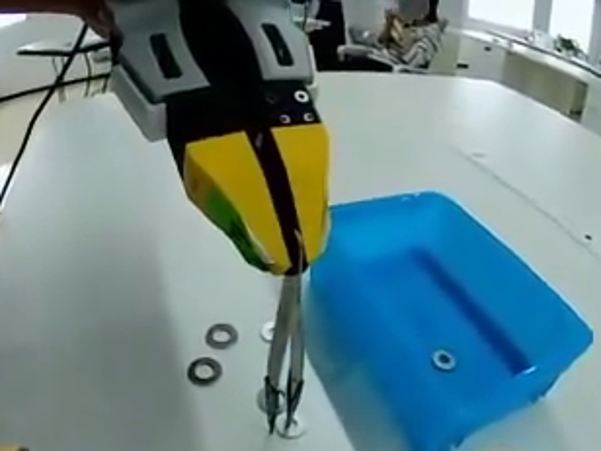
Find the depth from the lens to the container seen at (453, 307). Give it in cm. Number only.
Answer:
27.8
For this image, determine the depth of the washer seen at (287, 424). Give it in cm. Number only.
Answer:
19.1
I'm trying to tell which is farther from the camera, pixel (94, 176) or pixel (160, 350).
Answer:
pixel (94, 176)
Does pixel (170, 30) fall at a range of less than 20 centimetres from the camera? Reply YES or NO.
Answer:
YES.
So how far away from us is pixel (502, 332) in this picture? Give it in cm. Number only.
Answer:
25.3
